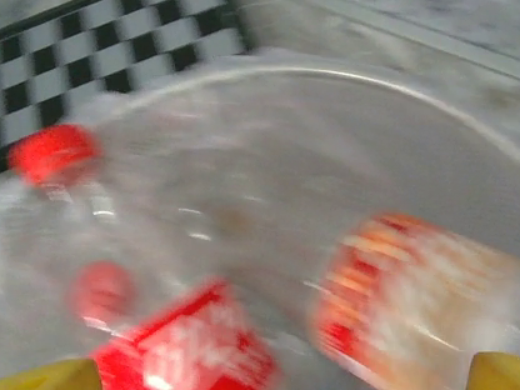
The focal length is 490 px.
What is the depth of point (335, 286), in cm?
16.1
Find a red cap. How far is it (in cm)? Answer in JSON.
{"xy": [60, 148], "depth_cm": 18.7}
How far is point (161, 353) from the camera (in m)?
0.164
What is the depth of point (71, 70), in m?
0.560
